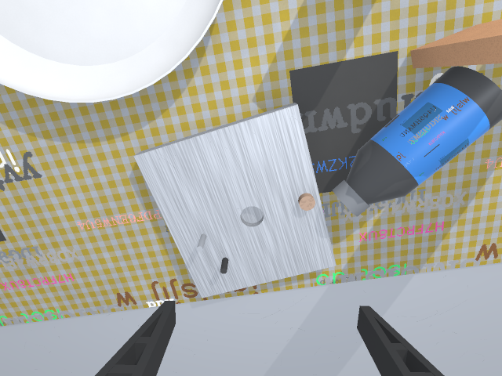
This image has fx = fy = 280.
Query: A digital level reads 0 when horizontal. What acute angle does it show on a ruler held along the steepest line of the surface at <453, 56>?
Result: 90 deg
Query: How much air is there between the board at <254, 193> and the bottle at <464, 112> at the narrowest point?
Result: 1 cm
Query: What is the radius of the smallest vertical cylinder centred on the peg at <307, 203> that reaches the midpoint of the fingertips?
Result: 4 cm
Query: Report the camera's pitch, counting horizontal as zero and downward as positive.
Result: 68 deg
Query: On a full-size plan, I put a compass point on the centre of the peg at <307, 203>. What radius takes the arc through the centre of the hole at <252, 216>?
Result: 5 cm
